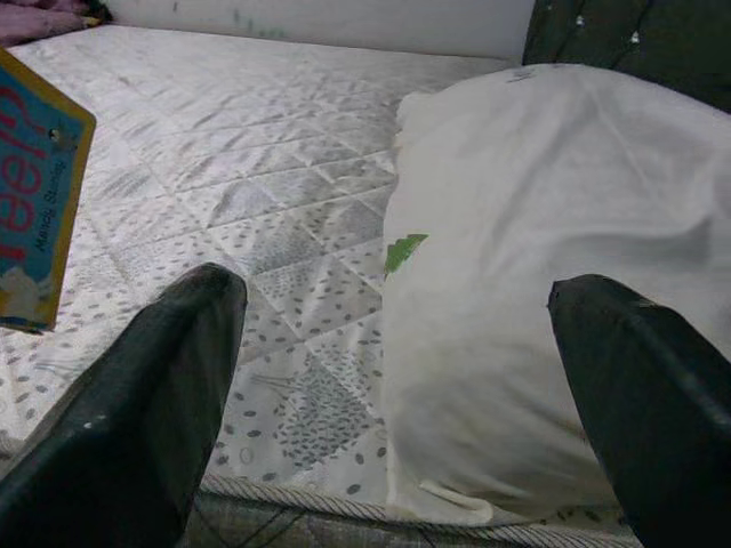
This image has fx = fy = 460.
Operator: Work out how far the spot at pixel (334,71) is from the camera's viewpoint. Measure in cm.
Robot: 112.6
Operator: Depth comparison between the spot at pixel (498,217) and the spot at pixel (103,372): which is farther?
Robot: spot at pixel (498,217)
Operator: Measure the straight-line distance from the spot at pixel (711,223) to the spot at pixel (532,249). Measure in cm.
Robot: 8.7
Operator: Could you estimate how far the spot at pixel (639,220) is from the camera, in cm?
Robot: 25.8
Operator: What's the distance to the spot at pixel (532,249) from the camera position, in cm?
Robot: 27.3
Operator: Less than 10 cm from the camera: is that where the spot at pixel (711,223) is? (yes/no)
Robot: no
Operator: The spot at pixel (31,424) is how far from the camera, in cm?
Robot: 31.1
